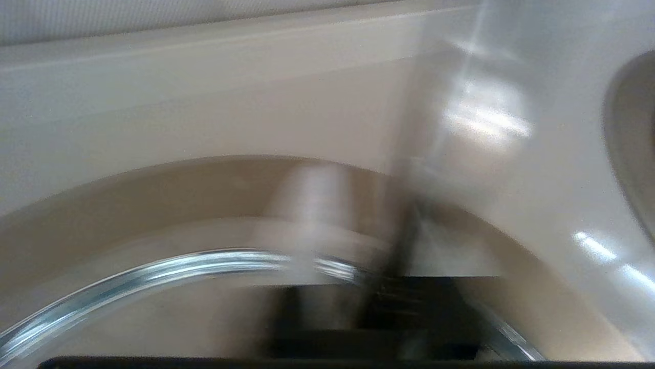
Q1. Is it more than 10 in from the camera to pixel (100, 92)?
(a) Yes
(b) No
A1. (b)

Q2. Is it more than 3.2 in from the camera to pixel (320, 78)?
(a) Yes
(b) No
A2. (a)

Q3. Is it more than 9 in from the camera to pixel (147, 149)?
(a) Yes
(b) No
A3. (b)

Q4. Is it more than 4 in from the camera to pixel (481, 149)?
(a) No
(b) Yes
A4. (b)

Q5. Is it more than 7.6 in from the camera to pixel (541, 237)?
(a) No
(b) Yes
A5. (a)

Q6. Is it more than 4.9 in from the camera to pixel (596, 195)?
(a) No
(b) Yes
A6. (b)

